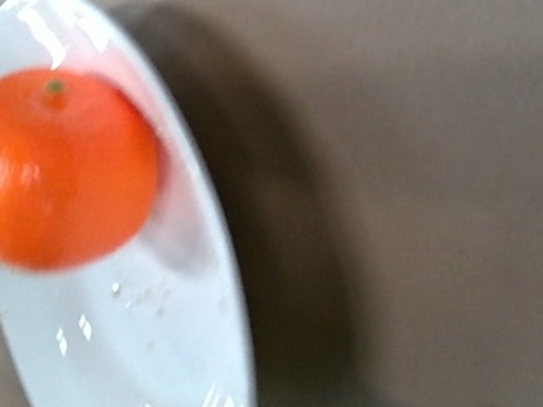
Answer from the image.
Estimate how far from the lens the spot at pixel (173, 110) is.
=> I'd say 16.9 centimetres.
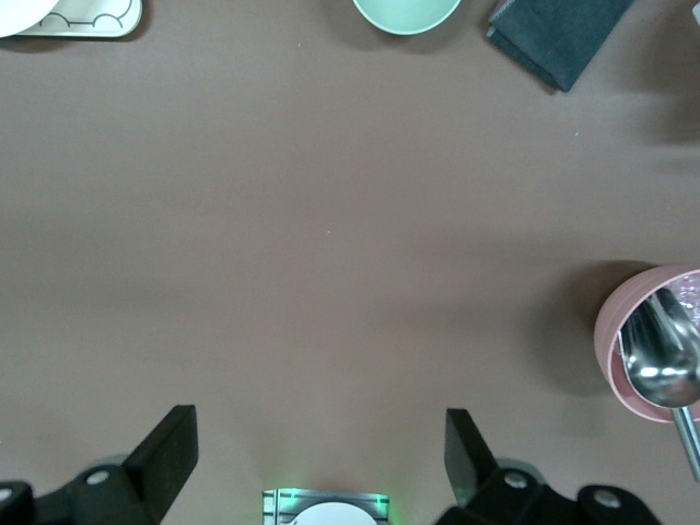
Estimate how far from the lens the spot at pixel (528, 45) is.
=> I'd say 44.2 centimetres.
